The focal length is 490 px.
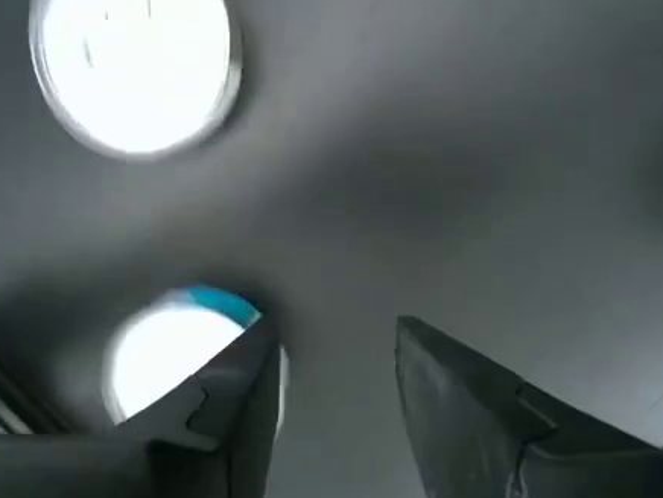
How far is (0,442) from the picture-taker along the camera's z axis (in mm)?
35

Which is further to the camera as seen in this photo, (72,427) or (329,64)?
(72,427)

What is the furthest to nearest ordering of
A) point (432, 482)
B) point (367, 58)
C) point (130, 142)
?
point (367, 58), point (130, 142), point (432, 482)

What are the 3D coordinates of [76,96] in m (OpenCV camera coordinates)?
(-0.109, -0.065, 0.199)

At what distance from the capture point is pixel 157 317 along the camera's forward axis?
236 millimetres

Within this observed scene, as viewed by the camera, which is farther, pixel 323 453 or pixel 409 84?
pixel 323 453

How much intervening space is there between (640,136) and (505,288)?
87 mm

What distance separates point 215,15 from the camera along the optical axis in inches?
7.49

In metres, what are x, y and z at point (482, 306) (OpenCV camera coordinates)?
(0.073, 0.028, 0.250)

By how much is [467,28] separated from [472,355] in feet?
0.595

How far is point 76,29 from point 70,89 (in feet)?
0.079

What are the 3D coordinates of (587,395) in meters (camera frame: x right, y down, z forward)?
(0.126, 0.072, 0.258)

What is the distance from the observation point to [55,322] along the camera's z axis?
26.0 centimetres

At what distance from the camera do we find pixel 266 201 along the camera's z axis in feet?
0.792

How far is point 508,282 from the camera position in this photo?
24.6cm

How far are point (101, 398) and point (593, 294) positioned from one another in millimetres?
265

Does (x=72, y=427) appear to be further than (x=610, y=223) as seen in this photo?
Yes

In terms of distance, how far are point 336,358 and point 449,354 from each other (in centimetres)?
18.1

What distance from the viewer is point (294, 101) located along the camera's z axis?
23.0 centimetres

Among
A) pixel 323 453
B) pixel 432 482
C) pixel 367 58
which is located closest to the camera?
pixel 432 482

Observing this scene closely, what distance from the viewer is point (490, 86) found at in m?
0.226

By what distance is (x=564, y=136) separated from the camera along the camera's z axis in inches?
9.04

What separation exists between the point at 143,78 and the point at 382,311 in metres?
0.155
